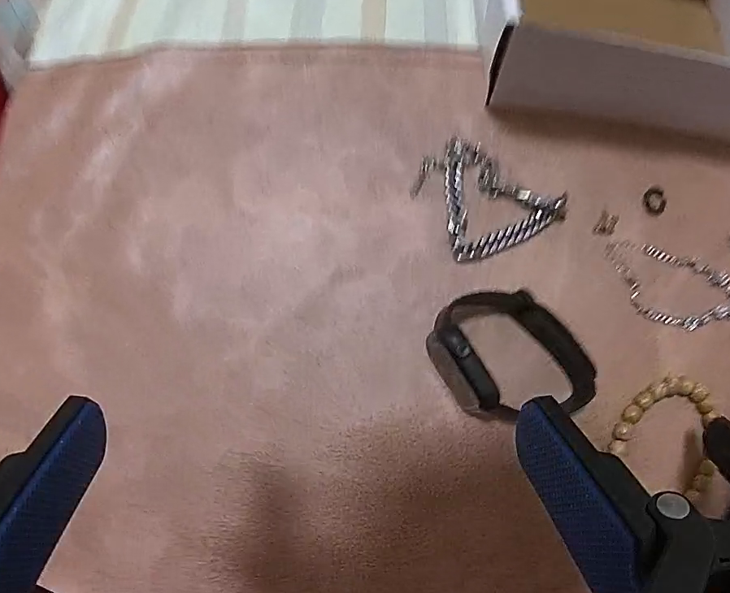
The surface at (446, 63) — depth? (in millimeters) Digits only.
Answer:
234
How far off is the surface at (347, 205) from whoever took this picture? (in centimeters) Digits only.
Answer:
22.5
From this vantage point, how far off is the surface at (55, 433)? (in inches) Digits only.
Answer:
3.3
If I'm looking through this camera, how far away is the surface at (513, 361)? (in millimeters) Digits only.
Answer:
213
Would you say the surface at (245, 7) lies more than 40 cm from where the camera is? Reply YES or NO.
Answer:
NO.
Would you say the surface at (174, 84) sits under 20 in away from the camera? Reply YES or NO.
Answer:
YES.
